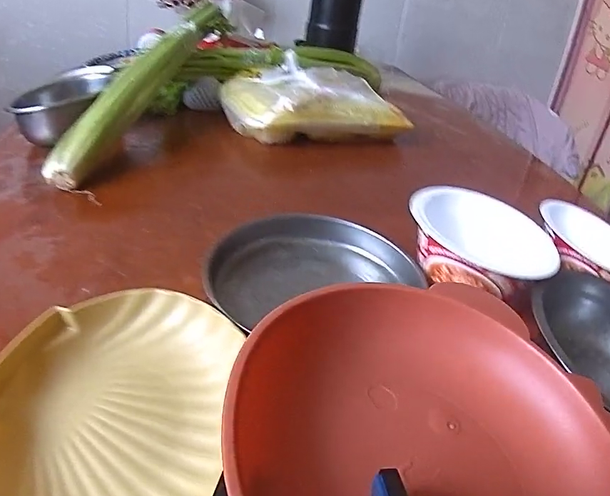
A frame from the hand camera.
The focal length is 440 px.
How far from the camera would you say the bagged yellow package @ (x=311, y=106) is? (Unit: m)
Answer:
0.478 meters
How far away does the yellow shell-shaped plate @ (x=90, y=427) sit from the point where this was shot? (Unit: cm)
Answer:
17.6 centimeters
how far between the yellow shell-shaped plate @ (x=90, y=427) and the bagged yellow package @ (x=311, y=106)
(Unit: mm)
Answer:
401 millimeters
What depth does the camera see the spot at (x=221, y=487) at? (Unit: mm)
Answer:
95 millimeters
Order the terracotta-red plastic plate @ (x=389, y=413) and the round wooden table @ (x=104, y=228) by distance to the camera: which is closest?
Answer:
the terracotta-red plastic plate
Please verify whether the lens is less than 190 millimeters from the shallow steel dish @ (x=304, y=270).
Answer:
no
